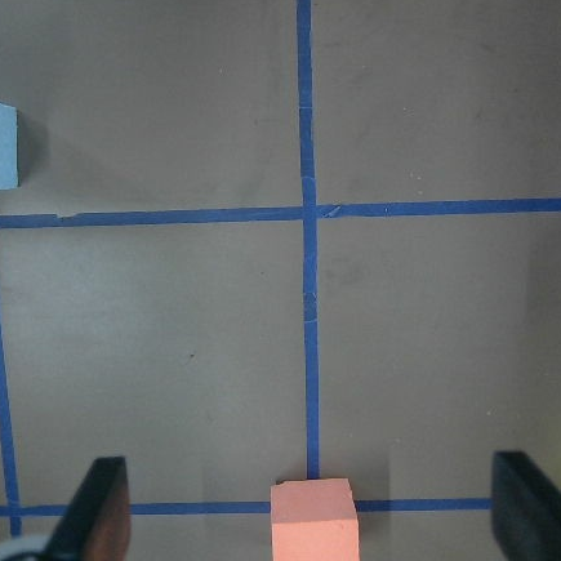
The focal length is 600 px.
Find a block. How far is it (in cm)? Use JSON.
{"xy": [315, 528], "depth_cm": 41.8}
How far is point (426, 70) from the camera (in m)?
0.430
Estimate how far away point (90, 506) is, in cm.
12.2
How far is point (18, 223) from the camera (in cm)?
45.4
